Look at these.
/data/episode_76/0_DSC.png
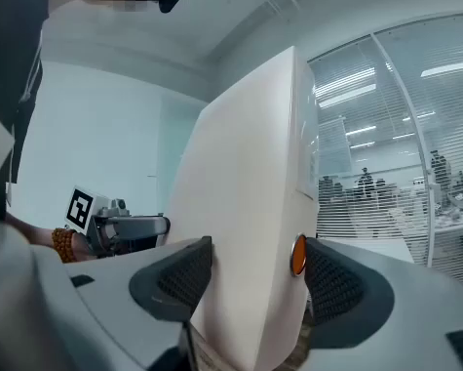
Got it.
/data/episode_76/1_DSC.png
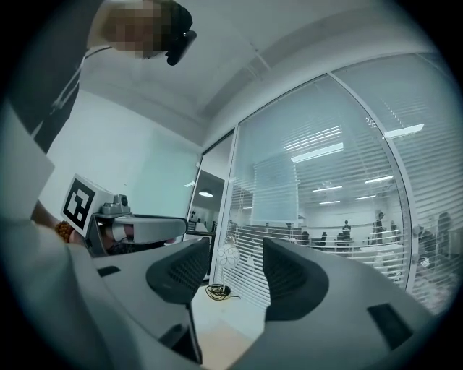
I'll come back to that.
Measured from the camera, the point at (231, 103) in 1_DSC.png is 175 cm away.
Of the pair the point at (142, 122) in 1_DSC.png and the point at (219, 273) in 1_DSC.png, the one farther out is the point at (142, 122) in 1_DSC.png.
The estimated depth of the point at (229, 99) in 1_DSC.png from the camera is 185 cm.
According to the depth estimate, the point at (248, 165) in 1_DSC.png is 90 cm from the camera.
